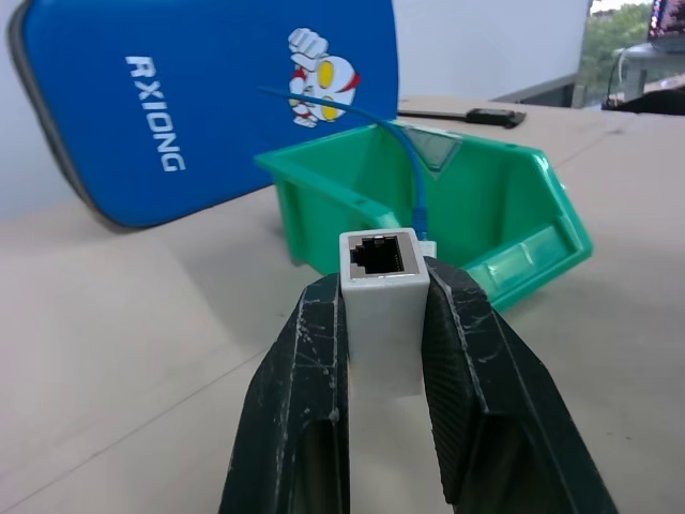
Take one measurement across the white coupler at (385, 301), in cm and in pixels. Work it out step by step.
Physical span ≈ 4.0 cm
Edge pixels: (382, 228), (391, 396)
Span in the image = √((391 - 382)² + (396 - 228)²) = 168 px
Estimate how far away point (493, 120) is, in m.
0.54
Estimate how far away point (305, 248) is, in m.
0.28
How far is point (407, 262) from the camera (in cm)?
8.7
